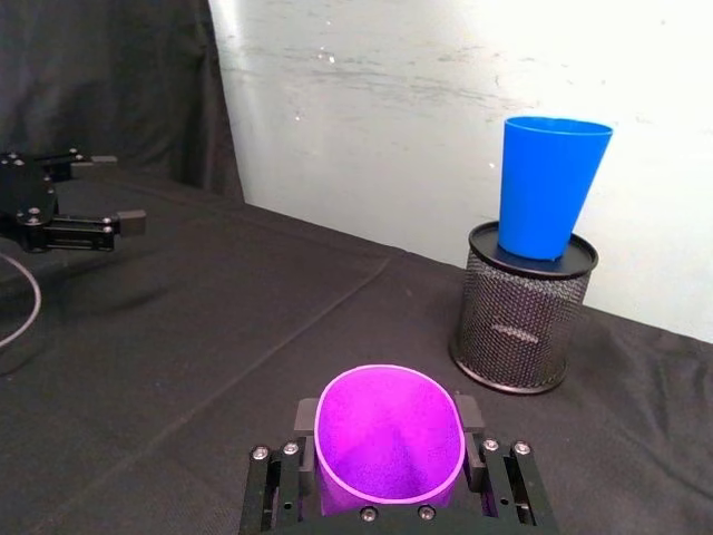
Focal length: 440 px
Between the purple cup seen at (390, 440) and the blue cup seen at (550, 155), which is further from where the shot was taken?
The blue cup
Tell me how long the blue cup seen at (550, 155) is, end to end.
About 0.094 m
